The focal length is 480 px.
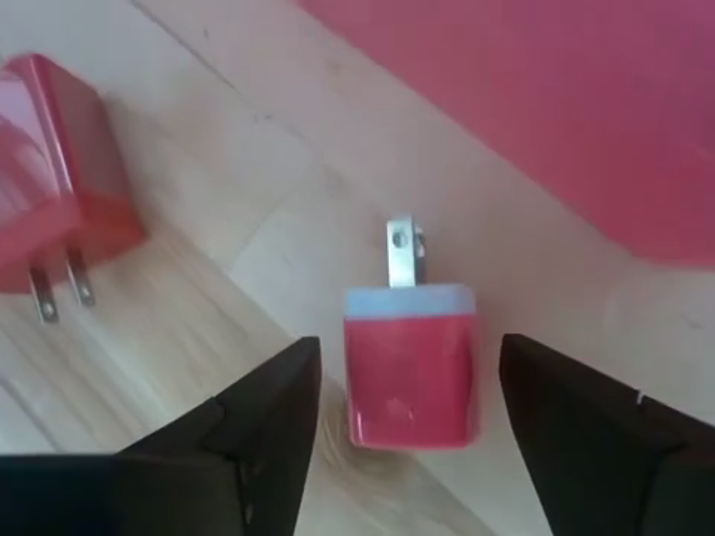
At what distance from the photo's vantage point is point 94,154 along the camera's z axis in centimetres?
14.3

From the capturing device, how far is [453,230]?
13.2 cm

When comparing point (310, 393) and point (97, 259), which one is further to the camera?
point (97, 259)

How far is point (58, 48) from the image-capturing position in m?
0.171

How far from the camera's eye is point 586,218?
125 millimetres

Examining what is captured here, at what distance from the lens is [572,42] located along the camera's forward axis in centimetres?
13.1

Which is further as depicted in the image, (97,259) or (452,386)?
(97,259)

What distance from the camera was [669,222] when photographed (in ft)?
0.390

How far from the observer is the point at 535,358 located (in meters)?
0.090

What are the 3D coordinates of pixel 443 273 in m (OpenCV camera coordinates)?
(0.023, 0.001, 0.131)

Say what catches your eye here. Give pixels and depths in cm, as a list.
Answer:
- red plug [408, 369]: 9.7 cm

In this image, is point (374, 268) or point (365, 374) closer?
point (365, 374)

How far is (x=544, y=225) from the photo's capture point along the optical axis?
0.127 meters

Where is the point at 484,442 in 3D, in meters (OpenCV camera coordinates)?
(0.033, 0.045, 0.123)

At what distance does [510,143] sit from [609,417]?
0.278 feet

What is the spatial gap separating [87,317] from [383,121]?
0.110 meters

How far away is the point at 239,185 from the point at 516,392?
99 mm

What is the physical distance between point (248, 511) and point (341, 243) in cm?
8.7
